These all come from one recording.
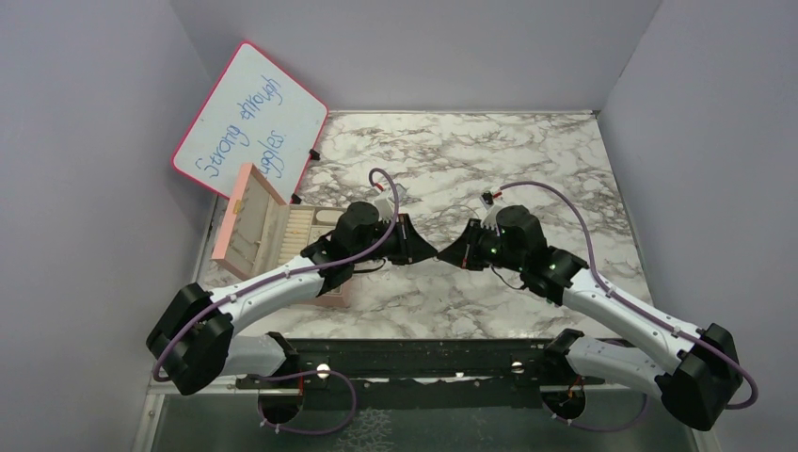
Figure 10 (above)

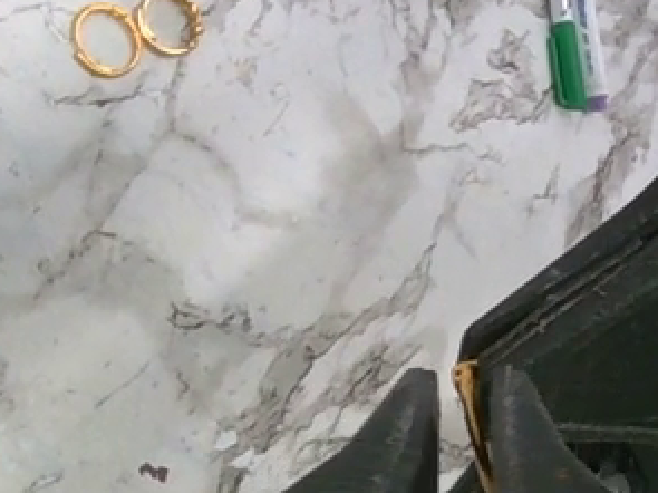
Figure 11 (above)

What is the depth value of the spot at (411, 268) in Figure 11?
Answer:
The camera is 37.6 centimeters from the spot at (411, 268) in Figure 11.
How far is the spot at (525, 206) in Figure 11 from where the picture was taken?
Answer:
42.8 centimeters, roughly.
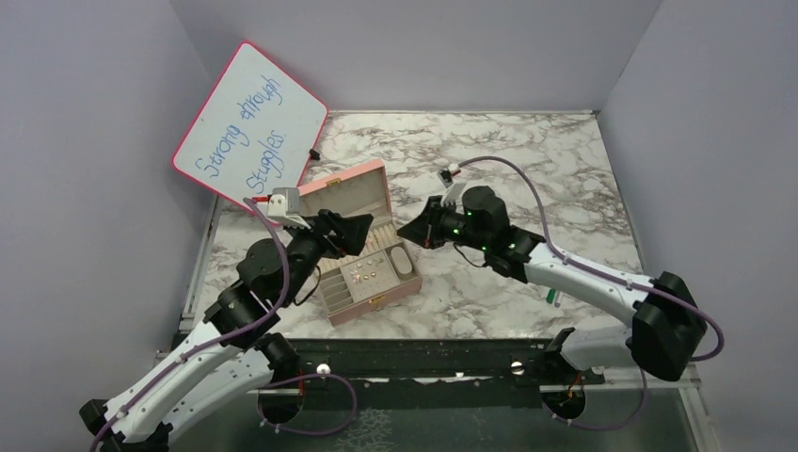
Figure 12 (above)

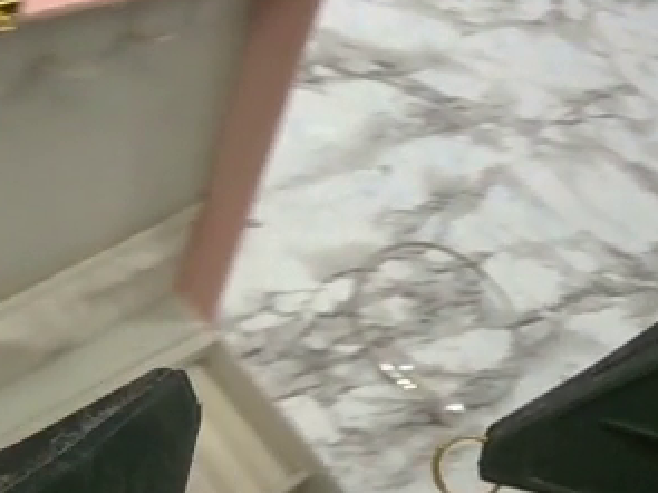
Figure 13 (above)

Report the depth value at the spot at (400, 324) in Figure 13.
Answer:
That's 54.0 centimeters.
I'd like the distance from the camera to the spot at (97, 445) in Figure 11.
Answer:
Depth: 28.8 centimeters.
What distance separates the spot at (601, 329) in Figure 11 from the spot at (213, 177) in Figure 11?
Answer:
About 19.5 centimeters, straight-line.
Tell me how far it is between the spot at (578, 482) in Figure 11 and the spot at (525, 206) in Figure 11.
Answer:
34.3 centimeters
